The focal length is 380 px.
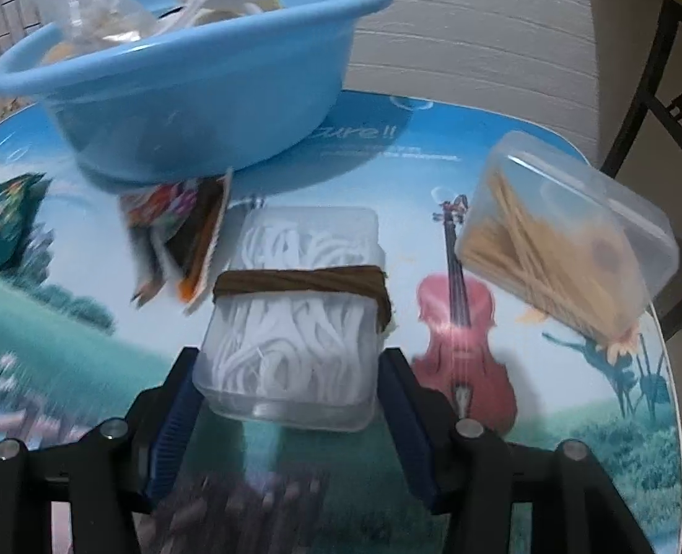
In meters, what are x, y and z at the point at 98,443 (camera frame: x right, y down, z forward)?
(-0.051, 0.037, 0.064)

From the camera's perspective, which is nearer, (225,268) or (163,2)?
(225,268)

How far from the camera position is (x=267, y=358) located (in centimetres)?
10.9

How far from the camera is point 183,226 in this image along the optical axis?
0.458ft

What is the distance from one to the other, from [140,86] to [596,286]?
0.659 feet

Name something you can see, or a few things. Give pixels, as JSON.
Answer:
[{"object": "table", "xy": [575, 432]}]

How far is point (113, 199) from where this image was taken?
7.39 inches

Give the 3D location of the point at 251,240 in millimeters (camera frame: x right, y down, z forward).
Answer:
(-36, -15, 148)

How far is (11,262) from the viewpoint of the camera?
0.154 meters

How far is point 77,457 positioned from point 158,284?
3.96 inches

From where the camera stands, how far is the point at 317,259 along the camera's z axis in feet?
0.461

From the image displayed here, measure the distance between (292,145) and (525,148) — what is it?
5.04 inches

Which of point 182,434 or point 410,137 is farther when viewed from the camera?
point 410,137

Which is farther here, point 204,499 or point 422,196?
point 422,196

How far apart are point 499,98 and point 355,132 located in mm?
646

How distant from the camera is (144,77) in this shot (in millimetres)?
114

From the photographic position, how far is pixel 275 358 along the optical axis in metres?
0.109

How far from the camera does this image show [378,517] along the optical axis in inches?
4.07
